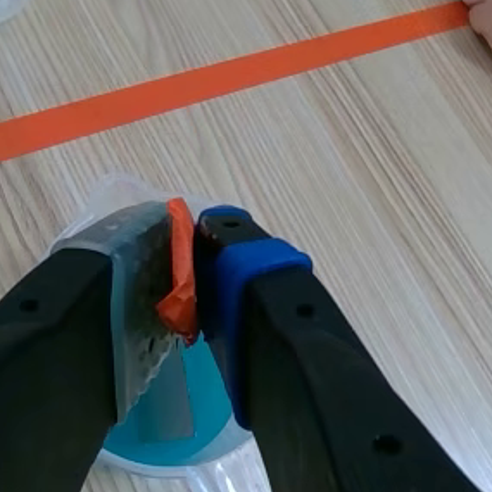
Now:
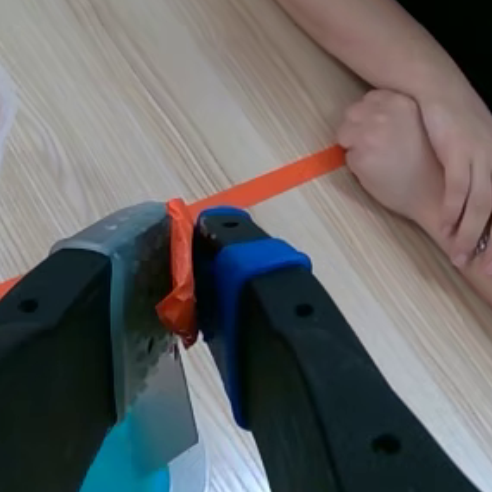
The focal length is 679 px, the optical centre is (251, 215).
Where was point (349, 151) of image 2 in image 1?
[477, 5]
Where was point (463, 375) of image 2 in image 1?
out of view
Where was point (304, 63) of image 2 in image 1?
out of view
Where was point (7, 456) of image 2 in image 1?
on the gripper
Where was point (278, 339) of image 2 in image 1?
on the gripper
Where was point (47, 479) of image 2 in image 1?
on the gripper
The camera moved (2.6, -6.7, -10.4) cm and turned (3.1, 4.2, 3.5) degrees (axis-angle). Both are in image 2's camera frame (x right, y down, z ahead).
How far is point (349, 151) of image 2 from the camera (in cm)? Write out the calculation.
Match in image 1: (477, 5)
Lens distortion: small
With the camera's turn undone = (477, 5) rotated by (-3.1, -4.2, -3.5) degrees = (408, 37)
Parallax in y = 37 - 151 = -114 px
Pixels from centre = 37 - 215 = -178 px
Depth = (focal length × move down - pixels from centre × move ahead) / parallax = (679 × (-6.7) - (-178) × (-10.4)) / (-114) = (-4549.3 - 1851.2) / (-114) = -6400.5 / (-114) = 56.1 cm
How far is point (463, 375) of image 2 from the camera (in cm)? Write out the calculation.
Match in image 1: out of view, so can't triangulate
Depth ≈ 51.2 cm
